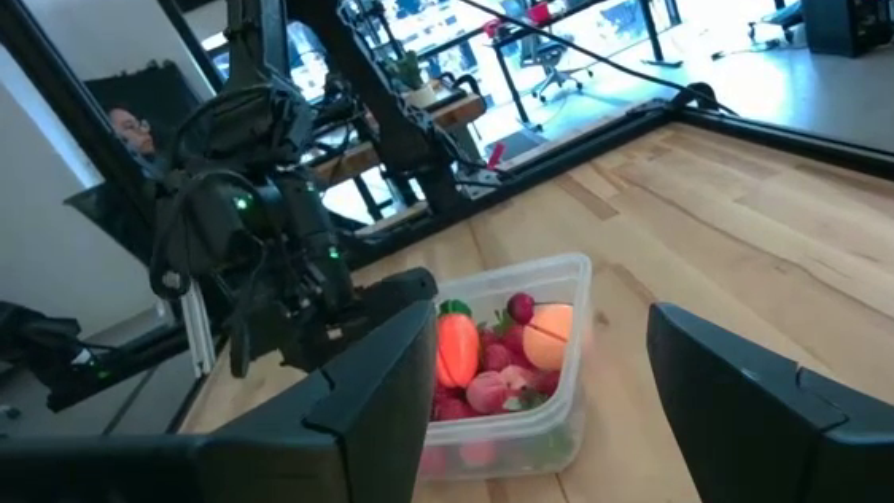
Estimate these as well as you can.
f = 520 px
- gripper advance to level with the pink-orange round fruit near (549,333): 9.0 inches
